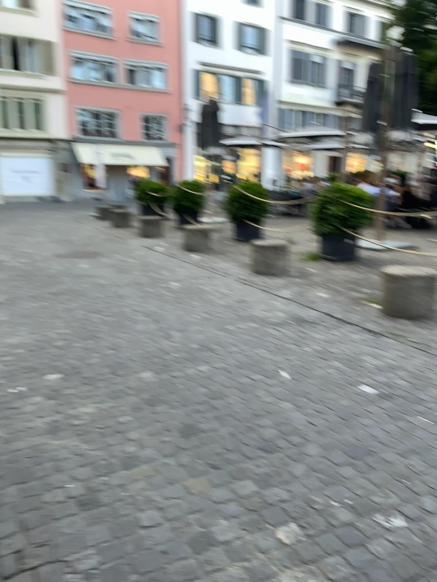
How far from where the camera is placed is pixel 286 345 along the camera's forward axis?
376 centimetres

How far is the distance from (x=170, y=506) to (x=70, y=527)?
0.38 m

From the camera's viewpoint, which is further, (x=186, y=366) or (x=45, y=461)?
(x=186, y=366)

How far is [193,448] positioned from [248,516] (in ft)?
1.75

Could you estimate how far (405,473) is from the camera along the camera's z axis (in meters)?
2.13

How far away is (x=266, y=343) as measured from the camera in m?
3.81

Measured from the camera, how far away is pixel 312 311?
4828mm

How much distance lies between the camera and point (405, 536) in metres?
1.76

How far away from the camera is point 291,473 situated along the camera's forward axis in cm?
213

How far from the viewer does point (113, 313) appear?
4.60 m

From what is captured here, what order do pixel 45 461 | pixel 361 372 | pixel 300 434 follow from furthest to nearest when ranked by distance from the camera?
1. pixel 361 372
2. pixel 300 434
3. pixel 45 461

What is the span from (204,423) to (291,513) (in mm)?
795

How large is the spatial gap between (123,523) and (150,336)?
2.18 m

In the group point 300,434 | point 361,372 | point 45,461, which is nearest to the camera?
point 45,461

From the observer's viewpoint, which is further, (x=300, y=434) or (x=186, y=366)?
(x=186, y=366)

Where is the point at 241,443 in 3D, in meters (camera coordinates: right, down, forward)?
(0.12, 0.78, 2.38)

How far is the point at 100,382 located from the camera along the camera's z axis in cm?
311

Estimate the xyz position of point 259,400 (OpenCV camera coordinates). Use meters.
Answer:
(0.24, 0.67, 2.83)

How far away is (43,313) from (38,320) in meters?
0.21

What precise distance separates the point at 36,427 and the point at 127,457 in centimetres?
61

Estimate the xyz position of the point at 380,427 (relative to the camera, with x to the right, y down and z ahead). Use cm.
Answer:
(84, 74, 253)

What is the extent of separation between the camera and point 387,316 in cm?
472
